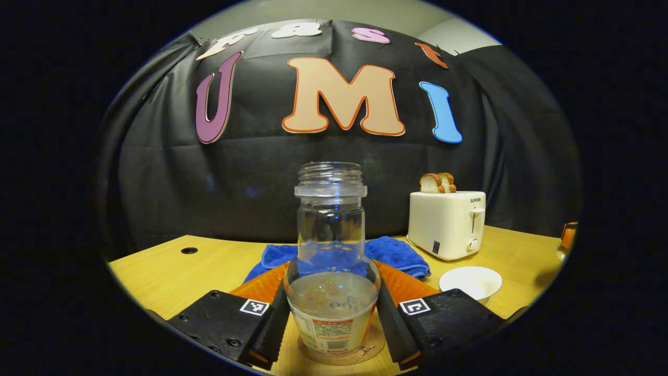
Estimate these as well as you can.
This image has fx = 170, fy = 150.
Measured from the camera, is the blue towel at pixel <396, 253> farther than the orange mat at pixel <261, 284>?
Yes
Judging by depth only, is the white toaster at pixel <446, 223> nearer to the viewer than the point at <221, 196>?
Yes
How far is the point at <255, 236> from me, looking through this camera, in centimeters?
That's 42 cm.
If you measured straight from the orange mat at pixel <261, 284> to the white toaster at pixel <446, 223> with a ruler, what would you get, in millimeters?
roughly 312 mm
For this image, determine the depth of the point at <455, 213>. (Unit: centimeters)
24 cm or so.
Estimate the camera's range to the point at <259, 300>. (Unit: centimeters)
Approximately 7 cm.
